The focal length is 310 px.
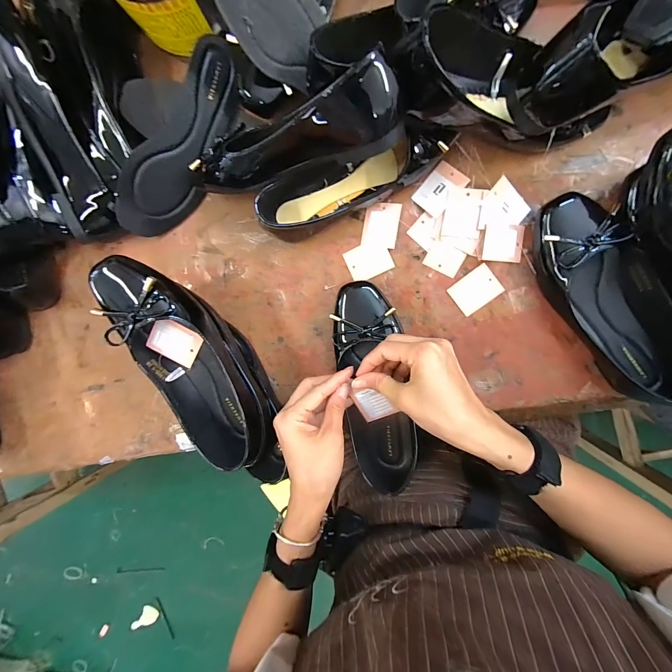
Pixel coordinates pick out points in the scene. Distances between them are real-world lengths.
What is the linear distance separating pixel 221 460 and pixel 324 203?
0.30 metres

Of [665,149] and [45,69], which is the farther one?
[45,69]

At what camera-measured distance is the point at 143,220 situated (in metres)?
0.37

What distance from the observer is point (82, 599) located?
53.73 inches

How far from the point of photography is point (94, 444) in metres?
0.44

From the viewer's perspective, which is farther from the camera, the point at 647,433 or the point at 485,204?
the point at 647,433

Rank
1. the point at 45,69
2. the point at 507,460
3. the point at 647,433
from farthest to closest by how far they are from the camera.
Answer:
the point at 647,433 > the point at 45,69 > the point at 507,460

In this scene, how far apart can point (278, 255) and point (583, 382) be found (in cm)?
38.1

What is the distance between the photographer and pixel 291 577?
29.2 cm

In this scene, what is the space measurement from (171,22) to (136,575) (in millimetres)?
1860

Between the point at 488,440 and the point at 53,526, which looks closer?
the point at 488,440

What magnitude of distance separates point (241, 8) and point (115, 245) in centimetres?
30.0

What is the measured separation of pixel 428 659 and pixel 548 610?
0.09 m

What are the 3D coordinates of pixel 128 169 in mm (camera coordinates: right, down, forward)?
(-225, -181, 340)

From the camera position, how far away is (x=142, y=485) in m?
1.38

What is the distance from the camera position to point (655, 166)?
26.4 centimetres

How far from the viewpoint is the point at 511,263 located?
350mm

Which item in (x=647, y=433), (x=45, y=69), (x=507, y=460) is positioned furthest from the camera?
(x=647, y=433)

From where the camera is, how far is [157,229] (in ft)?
1.27

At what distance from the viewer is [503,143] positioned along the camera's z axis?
32.6 centimetres

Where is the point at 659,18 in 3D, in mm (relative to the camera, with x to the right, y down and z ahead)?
(262, -257, 254)

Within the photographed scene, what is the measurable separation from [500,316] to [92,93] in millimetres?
492

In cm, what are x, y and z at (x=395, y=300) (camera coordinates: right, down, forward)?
(7.1, -4.2, 37.1)
